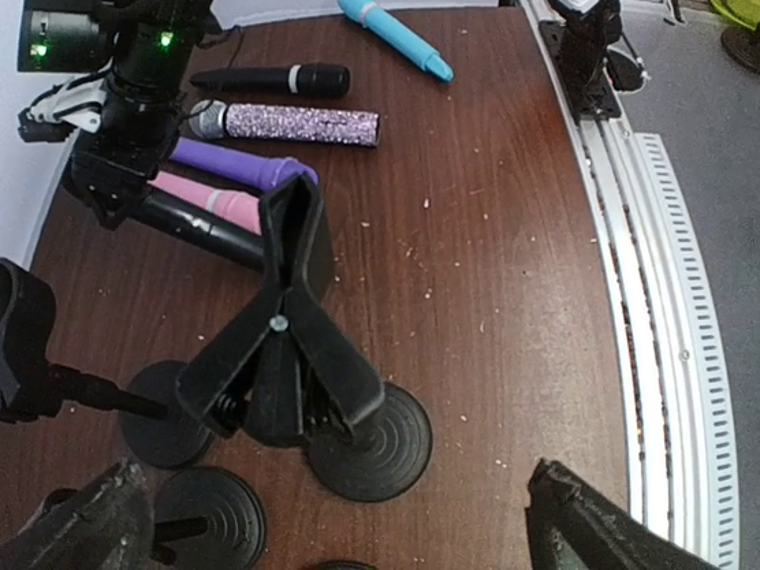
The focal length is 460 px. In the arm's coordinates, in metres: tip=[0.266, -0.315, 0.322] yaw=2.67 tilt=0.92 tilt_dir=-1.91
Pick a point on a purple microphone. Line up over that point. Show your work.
Purple microphone: pixel (260, 172)
Where the gripper would land: (402, 483)
Error right in the picture: about -0.134 m
Error up in the picture: about 0.310 m
Picture right, in the arm's axes = (cos(yaw), sin(yaw)) = (cos(2.67), sin(2.67)) = (-0.891, 0.454)
Picture up, in the arm's axes = (-sin(yaw), cos(yaw)) = (-0.454, -0.891)
Move = error right * picture right + error up * picture up = -0.134 * (-0.891, 0.454) + 0.310 * (-0.454, -0.891) = (-0.021, -0.337) m
Target = tip + move = (0.266, -0.315) + (-0.021, -0.337) = (0.245, -0.652) m
Length of the move = sqrt((-0.021)^2 + (-0.337)^2) = 0.338 m
Lined up before moving (within 0.02 m)? 0.338 >= 0.02, so no
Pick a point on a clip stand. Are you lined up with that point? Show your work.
Clip stand: pixel (320, 399)
Where the gripper would land: (402, 483)
Error right in the picture: about -0.005 m
Error up in the picture: about 0.022 m
Picture right, in the arm's axes = (cos(yaw), sin(yaw)) = (cos(2.67), sin(2.67)) = (-0.891, 0.454)
Picture up, in the arm's axes = (-sin(yaw), cos(yaw)) = (-0.454, -0.891)
Move = error right * picture right + error up * picture up = -0.005 * (-0.891, 0.454) + 0.022 * (-0.454, -0.891) = (-0.006, -0.022) m
Target = tip + move = (0.266, -0.315) + (-0.006, -0.022) = (0.260, -0.337) m
Length of the move = sqrt((-0.006)^2 + (-0.022)^2) = 0.023 m
Lined up (within 0.02 m)? 0.023 >= 0.02, so no
